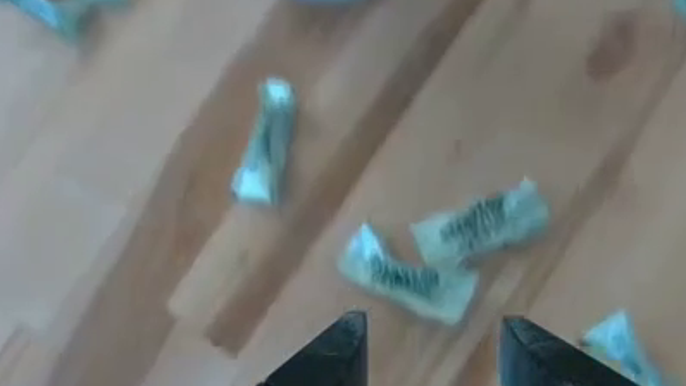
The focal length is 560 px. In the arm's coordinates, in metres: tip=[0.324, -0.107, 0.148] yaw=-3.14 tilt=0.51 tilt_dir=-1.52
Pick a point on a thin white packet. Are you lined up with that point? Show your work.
Thin white packet: at (433, 292)
Where the gripper would land: (423, 343)
Offset right in the image ~ 0.004 m
Offset up in the image ~ 0.023 m
Image right, in the arm's axes = (cos(yaw), sin(yaw)) = (cos(-3.14), sin(-3.14)) = (-1.000, -0.002)
Image up, in the arm's axes = (-sin(yaw), cos(yaw)) = (0.002, -1.000)
Move = offset right * image right + offset up * image up = 0.004 * (-1.000, -0.002) + 0.023 * (0.002, -1.000) = (-0.004, -0.023) m
New position = tip + move = (0.324, -0.107) + (-0.004, -0.023) = (0.320, -0.130) m
Distance to move = sqrt((-0.004)**2 + (-0.023)**2) = 0.023 m
Lined up (within 0.02 m)? 0.023 >= 0.02, so no
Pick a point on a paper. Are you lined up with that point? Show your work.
Paper: at (257, 180)
Where the gripper would land: (423, 343)
Offset right in the image ~ -0.078 m
Offset up in the image ~ 0.077 m
Image right, in the arm's axes = (cos(yaw), sin(yaw)) = (cos(-3.14), sin(-3.14)) = (-1.000, -0.002)
Image up, in the arm's axes = (-sin(yaw), cos(yaw)) = (0.002, -1.000)
Move = offset right * image right + offset up * image up = -0.078 * (-1.000, -0.002) + 0.077 * (0.002, -1.000) = (0.078, -0.077) m
New position = tip + move = (0.324, -0.107) + (0.078, -0.077) = (0.402, -0.184) m
Distance to move = sqrt(0.078**2 + (-0.077)**2) = 0.110 m
Lined up (within 0.02 m)? 0.110 >= 0.02, so no
